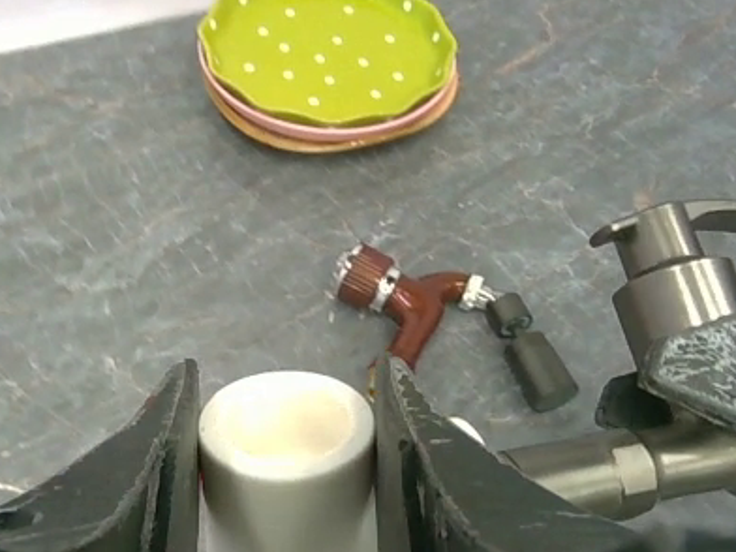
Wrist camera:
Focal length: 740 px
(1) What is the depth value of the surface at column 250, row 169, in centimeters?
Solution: about 53.8 centimeters
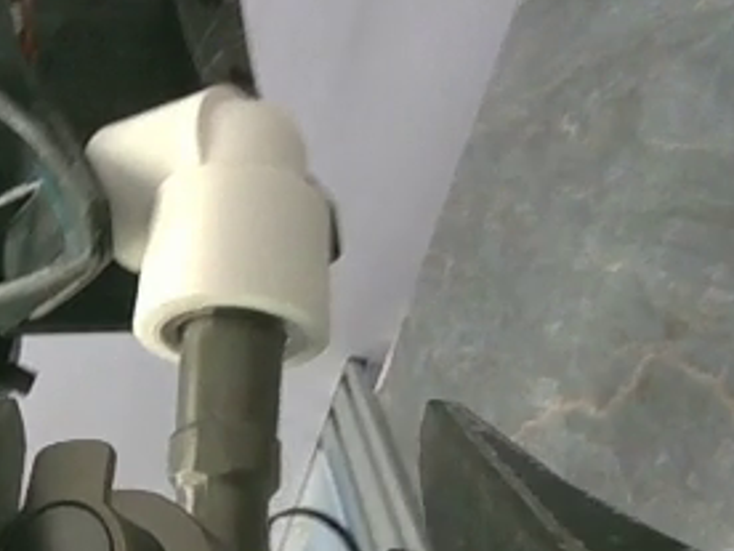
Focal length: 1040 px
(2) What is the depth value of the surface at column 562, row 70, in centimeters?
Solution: about 55.2 centimeters
